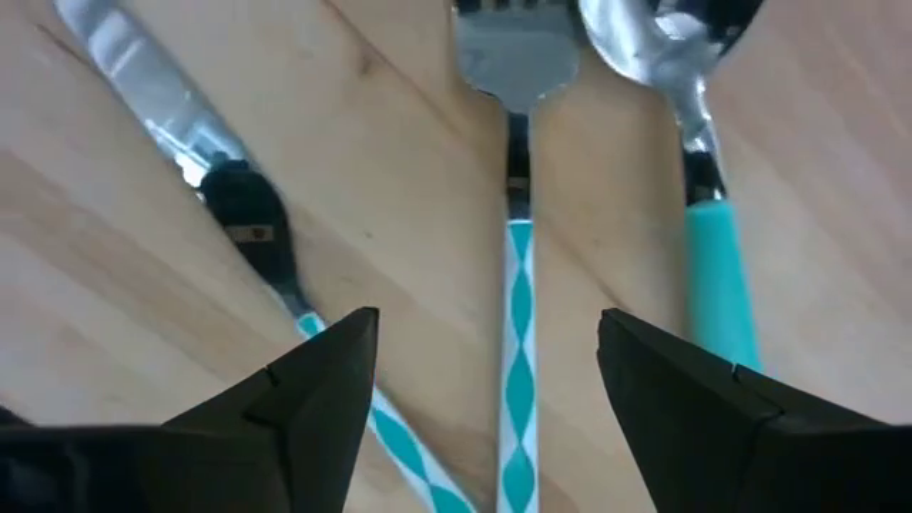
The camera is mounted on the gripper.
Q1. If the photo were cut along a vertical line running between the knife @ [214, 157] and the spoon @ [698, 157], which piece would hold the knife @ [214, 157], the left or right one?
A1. left

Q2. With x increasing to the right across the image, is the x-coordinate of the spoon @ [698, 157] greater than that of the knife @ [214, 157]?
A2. yes

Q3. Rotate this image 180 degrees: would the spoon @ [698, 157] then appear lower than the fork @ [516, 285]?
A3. yes

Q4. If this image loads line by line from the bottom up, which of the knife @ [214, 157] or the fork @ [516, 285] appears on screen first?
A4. the fork

